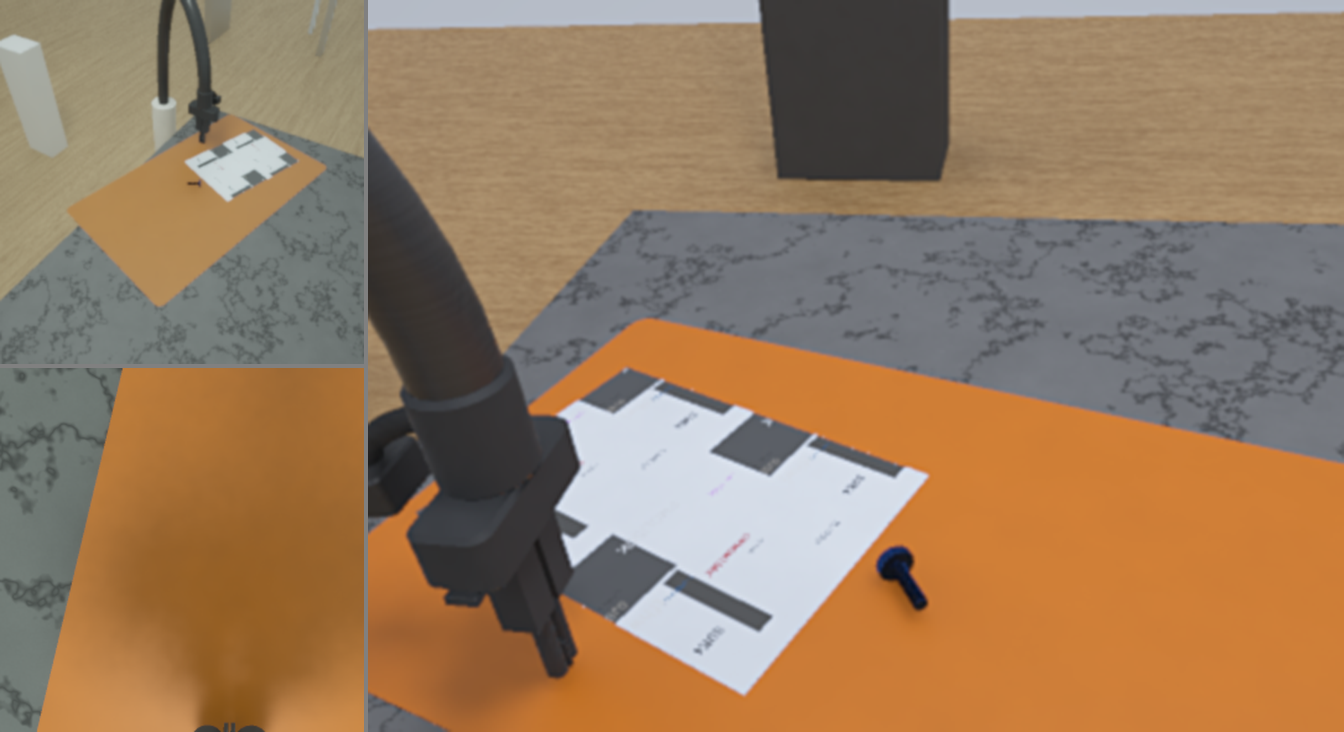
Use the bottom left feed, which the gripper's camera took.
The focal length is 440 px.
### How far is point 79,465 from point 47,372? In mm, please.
24 millimetres

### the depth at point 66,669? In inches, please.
5.2 inches

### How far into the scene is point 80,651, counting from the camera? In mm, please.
130 millimetres

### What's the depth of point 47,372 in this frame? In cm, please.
12.6 centimetres

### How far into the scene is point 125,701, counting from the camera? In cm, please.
13.0 centimetres

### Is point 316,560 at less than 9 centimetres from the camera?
No

